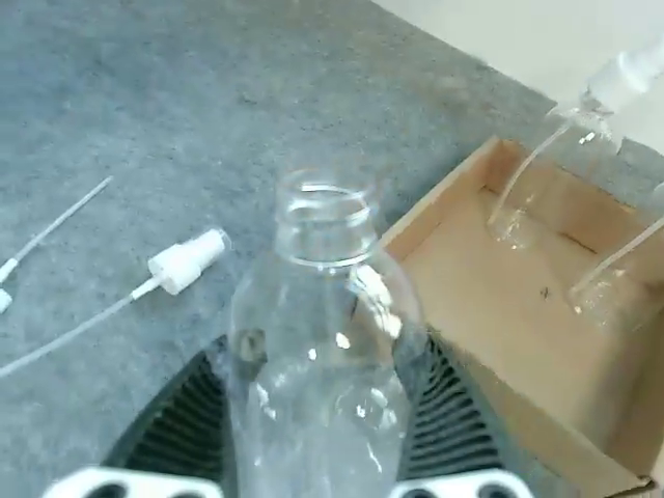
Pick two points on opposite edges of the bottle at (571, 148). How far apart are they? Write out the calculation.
True span: about 13.0 cm
Endpoints: (506, 242), (640, 49)
Span in pixels = sqrt((640 - 506)^2 + (242 - 49)^2) = 235 px
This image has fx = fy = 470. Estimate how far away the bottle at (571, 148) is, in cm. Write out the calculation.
Depth = focal length * true span / span in pixels = 470 * 13.0 / 235 = 26.0 cm
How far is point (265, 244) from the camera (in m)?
0.28
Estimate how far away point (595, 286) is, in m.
0.29
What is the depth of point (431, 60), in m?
0.44
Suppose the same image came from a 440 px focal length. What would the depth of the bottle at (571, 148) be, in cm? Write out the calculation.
Depth = focal length * true span / span in pixels = 440 * 13.0 / 235 = 24.3 cm
